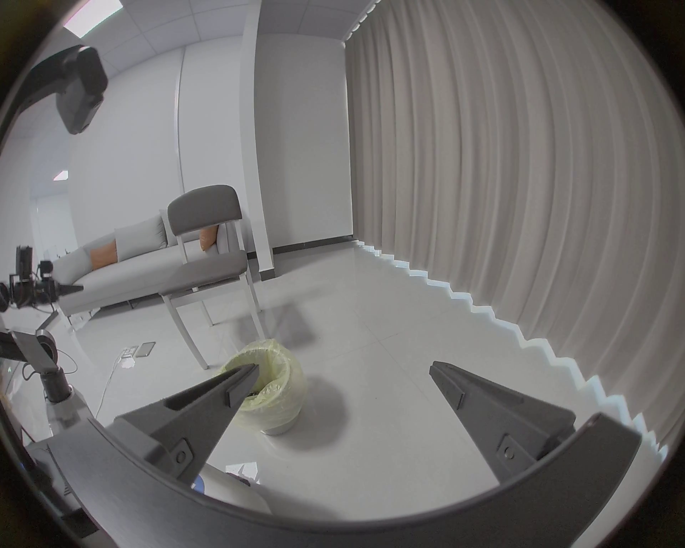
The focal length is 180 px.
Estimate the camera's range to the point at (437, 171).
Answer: Approximately 106.7 cm.
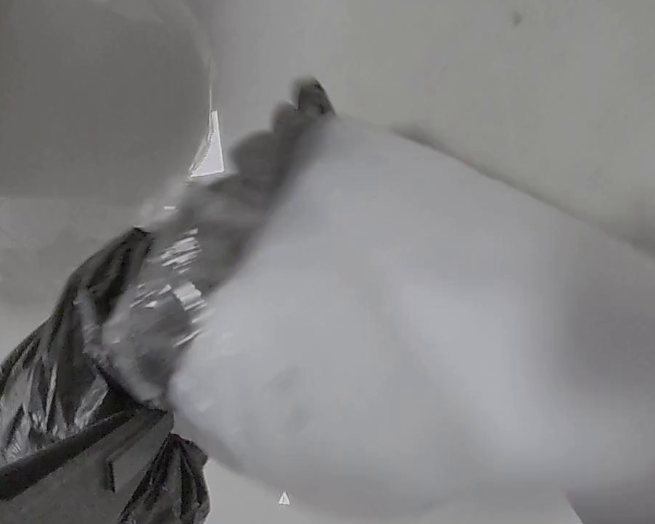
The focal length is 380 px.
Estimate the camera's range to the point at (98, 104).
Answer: Approximately 15.6 cm.
